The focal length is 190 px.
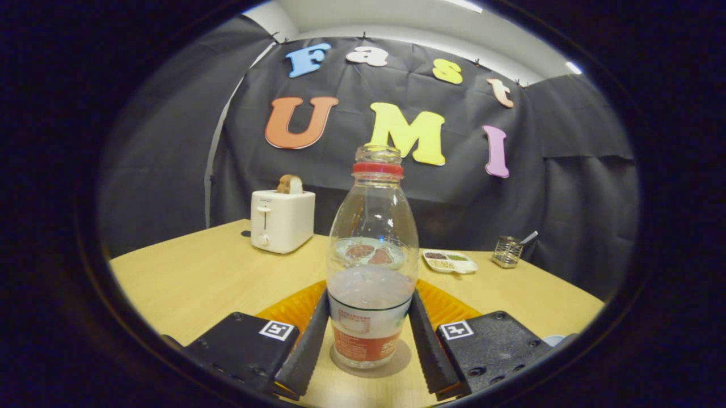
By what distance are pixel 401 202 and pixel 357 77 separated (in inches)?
36.72

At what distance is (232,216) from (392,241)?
2.774 feet

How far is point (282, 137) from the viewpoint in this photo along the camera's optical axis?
25.97 inches

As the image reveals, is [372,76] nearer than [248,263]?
No

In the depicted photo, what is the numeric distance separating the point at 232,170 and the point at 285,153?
0.28 metres

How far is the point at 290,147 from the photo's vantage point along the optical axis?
0.67m

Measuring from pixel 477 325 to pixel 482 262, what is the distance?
56.5 centimetres

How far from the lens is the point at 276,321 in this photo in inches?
3.08

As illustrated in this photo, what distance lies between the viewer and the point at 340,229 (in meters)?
0.11

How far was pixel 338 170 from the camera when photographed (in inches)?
26.85

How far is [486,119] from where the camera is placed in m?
0.72

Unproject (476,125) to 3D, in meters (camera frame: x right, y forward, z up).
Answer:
(0.548, 0.724, 0.497)

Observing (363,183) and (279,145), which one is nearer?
(363,183)

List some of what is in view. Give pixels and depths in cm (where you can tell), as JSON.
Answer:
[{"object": "divided dish", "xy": [450, 262], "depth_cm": 46.5}, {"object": "bottle", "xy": [371, 266], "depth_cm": 9.8}, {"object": "orange ribbed coaster", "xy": [292, 309], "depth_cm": 9.4}, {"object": "white toaster", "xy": [282, 220], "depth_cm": 39.3}, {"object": "pale wooden desk", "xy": [198, 277]}, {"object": "wire holder", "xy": [506, 252]}]

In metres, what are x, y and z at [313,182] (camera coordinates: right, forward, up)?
(-0.205, 0.675, 0.126)

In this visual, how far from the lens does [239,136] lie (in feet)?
2.07

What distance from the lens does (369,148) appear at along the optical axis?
10.8cm
